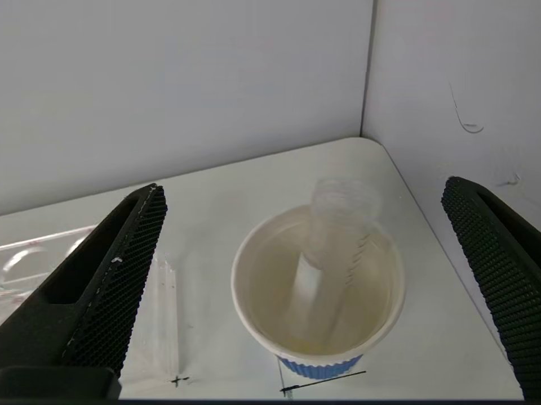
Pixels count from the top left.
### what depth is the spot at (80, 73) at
264 mm or so.

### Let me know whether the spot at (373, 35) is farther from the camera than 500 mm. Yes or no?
No

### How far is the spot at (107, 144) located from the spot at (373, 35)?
Estimated: 236 mm.

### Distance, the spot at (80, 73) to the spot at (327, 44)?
183 mm or so.

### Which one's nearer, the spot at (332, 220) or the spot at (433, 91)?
The spot at (332, 220) is closer to the camera.

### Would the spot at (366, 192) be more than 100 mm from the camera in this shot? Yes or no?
Yes

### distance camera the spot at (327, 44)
Somewhere near 285 mm.

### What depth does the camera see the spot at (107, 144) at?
It's 314 mm away.

